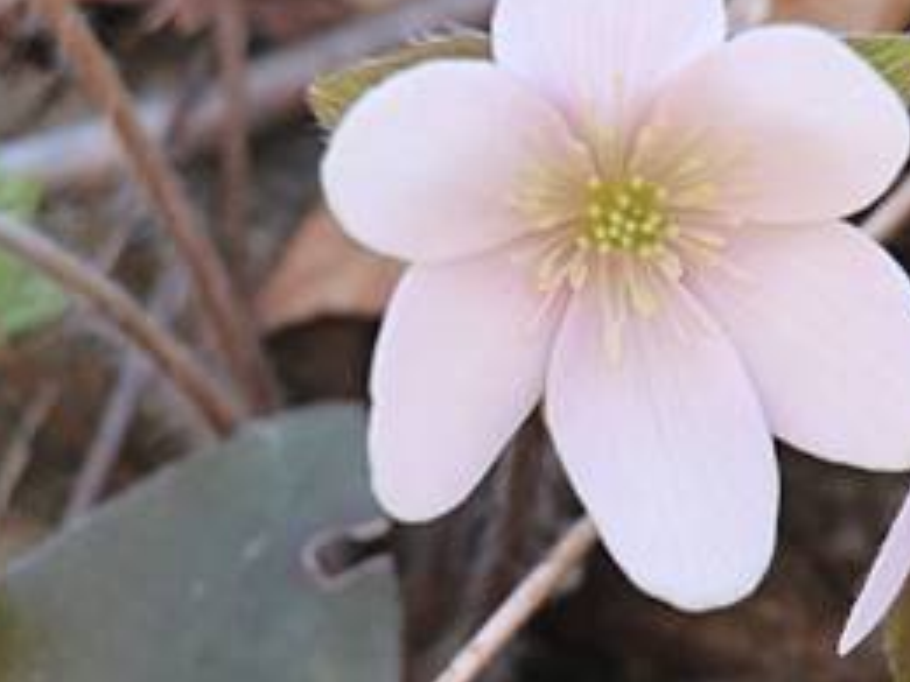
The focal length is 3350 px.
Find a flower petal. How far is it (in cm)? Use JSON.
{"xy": [666, 449], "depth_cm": 12.1}
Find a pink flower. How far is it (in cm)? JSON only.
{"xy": [638, 257], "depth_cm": 12.6}
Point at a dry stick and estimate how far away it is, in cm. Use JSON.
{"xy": [260, 89], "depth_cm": 16.4}
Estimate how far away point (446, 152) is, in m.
0.116
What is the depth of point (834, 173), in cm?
11.8
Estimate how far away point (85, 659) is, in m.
0.134
